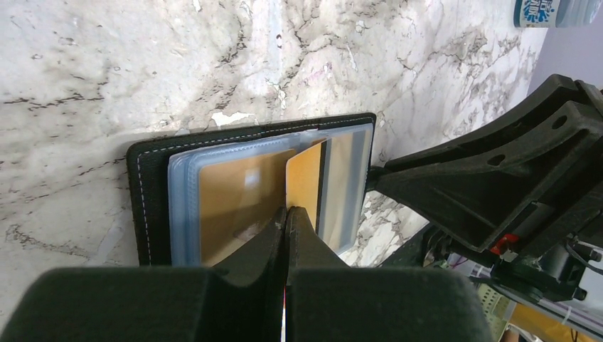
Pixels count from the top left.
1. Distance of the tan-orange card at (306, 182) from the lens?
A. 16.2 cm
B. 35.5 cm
A
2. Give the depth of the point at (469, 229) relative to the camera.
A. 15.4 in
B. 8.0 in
B
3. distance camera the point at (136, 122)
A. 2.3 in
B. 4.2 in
B
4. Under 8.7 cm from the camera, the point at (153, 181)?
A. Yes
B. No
B
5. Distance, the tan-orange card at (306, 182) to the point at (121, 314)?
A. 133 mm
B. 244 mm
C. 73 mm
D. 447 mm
A
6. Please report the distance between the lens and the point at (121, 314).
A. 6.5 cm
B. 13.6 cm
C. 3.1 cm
C
